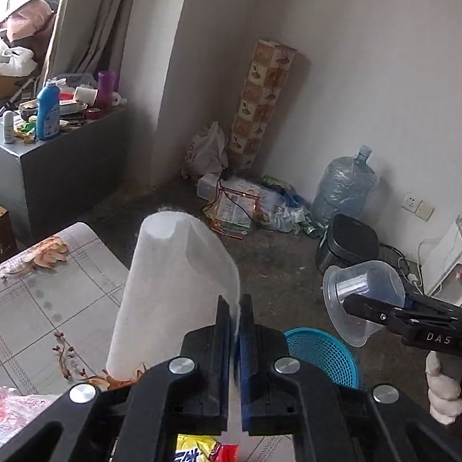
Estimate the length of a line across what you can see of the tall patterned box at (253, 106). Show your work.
True span ≈ 19.1 cm
Edges: (238, 101), (273, 114)
Span in the image = √((273 − 238)² + (114 − 101)²) = 37 px
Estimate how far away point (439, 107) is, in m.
1.261
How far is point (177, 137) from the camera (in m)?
1.492
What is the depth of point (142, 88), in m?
1.263
